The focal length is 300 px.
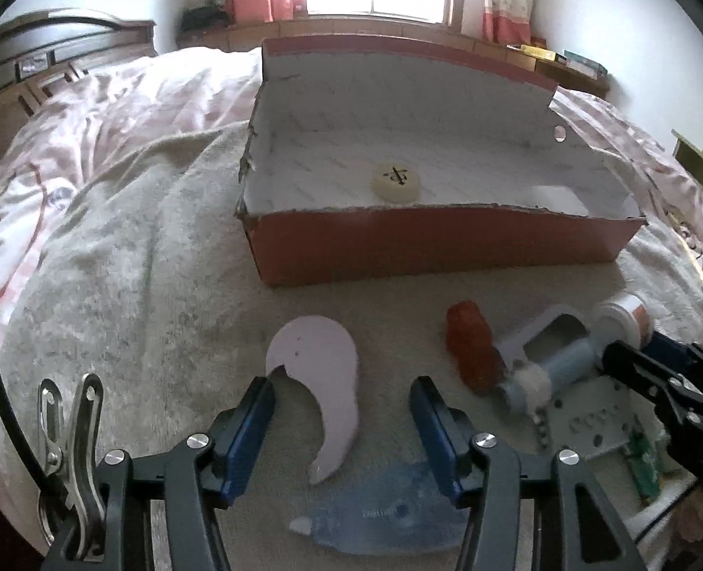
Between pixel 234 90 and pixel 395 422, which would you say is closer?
pixel 395 422

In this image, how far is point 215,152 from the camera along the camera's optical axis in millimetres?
221

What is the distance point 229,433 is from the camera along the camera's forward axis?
3.03 inches

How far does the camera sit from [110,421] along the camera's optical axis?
9.2 cm

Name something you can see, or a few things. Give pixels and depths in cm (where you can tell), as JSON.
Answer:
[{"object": "red translucent toy", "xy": [470, 351], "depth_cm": 12.0}, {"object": "red cardboard box", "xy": [441, 244], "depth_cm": 13.8}, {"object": "white curved card cutout", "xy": [317, 363], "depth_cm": 11.9}, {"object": "perforated metal plate", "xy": [592, 424]}]

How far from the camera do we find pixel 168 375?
112mm

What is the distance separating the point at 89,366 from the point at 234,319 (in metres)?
0.085

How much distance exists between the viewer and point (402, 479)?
91mm

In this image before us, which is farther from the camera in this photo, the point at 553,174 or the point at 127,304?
the point at 553,174

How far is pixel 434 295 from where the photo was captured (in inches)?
5.87

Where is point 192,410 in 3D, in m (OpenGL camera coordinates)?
(-0.067, -0.052, -0.106)

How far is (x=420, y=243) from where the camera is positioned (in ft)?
0.444

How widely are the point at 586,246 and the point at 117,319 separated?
0.933ft

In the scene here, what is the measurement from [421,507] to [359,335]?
7.9cm

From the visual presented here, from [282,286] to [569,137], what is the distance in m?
0.298

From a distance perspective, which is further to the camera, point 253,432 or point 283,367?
point 283,367

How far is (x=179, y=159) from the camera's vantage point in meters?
0.219

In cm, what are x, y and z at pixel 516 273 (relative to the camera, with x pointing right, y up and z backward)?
(10.0, 0.9, -16.2)
